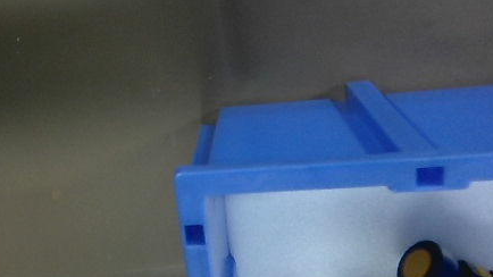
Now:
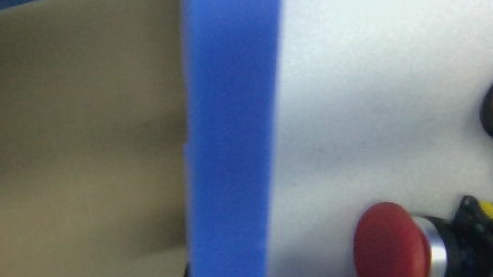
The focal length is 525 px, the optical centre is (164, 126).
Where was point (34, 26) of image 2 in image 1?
out of view
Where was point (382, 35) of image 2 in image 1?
out of view
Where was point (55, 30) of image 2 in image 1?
out of view
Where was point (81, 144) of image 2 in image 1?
[357, 40]
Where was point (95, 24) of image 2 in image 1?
out of view
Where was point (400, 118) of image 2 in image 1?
out of view
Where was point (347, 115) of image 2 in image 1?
out of view
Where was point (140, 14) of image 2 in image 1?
out of view
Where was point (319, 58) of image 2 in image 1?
out of view
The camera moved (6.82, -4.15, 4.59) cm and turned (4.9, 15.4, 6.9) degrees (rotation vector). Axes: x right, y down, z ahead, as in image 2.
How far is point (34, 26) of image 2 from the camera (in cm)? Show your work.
Same point in image 1: out of view, so can't triangulate
Estimated depth ≈ 27.3 cm
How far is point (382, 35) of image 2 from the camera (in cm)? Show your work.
Same point in image 1: out of view, so can't triangulate
Estimated depth ≈ 29.9 cm
